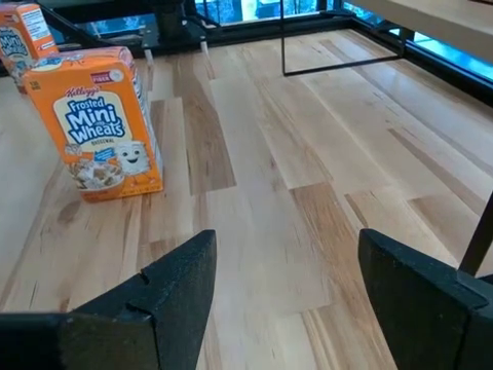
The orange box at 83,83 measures 77 mm across.
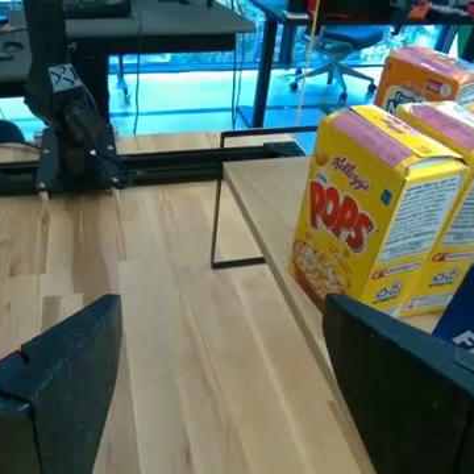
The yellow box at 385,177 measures 79 mm across.
